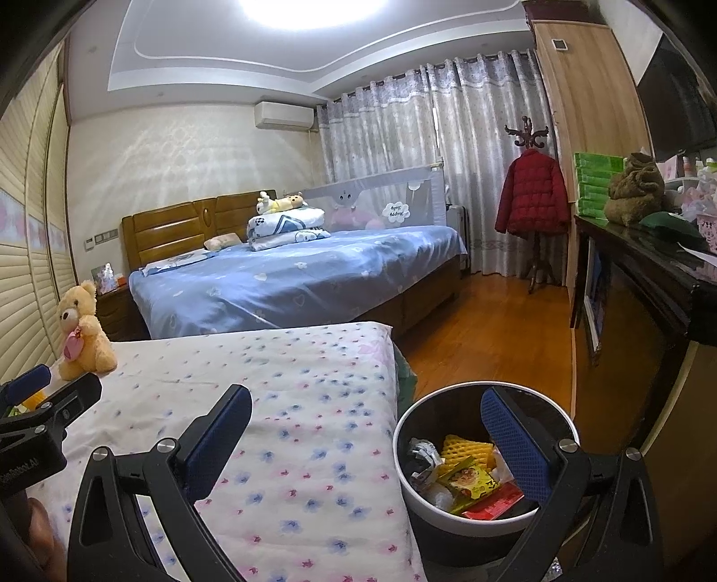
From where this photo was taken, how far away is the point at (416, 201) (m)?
Around 1.94 m.
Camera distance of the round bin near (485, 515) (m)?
Around 0.20 m.
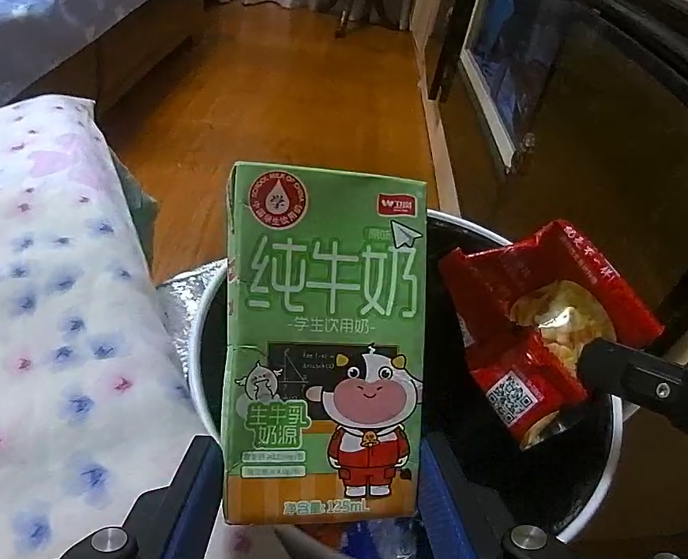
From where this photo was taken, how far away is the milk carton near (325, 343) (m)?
Around 0.11 m.
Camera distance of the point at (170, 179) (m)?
Around 1.02 m.
